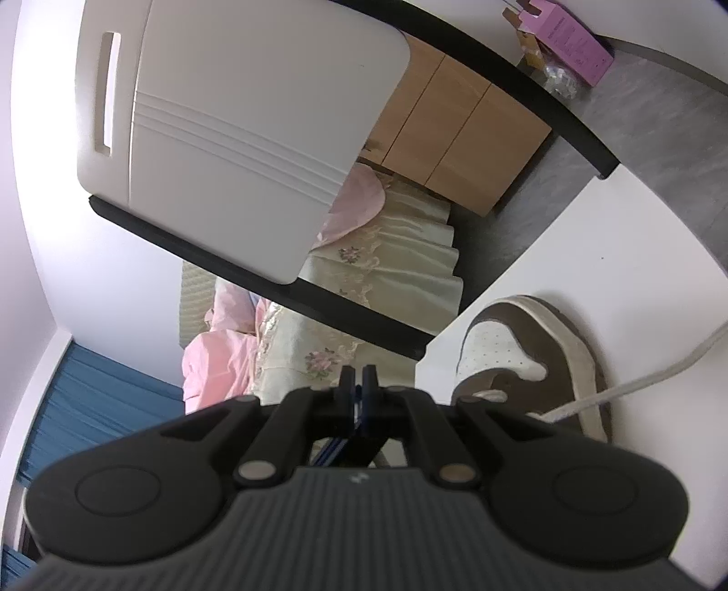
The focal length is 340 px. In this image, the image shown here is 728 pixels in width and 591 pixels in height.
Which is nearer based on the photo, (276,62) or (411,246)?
(276,62)

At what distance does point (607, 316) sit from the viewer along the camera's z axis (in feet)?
0.626

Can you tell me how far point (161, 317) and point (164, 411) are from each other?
3.588 feet

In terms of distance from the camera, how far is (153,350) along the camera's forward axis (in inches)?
96.66

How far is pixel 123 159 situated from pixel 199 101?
0.440 ft

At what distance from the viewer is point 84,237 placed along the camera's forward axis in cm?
165.8

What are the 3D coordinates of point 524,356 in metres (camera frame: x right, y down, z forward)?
(0.107, 0.041, 0.195)

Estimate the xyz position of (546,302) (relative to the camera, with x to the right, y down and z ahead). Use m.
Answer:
(0.147, 0.008, 0.234)

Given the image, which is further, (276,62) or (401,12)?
(276,62)

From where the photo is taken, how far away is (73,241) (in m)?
1.679

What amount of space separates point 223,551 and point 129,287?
245.7 centimetres

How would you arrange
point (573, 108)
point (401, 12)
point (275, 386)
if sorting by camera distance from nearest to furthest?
1. point (401, 12)
2. point (275, 386)
3. point (573, 108)

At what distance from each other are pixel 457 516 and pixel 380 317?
38.9 centimetres

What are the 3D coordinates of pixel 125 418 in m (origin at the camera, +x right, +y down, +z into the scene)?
(-2.097, 1.143, 2.405)

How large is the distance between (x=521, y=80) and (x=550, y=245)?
15.0cm

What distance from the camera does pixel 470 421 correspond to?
7.7cm

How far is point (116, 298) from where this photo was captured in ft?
6.690

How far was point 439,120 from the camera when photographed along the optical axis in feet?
2.685

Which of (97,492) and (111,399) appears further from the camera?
(111,399)

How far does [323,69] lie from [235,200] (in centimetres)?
15.9

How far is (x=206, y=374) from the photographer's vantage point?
844 millimetres

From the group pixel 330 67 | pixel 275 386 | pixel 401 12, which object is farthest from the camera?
pixel 275 386

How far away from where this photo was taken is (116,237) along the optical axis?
65.20 inches
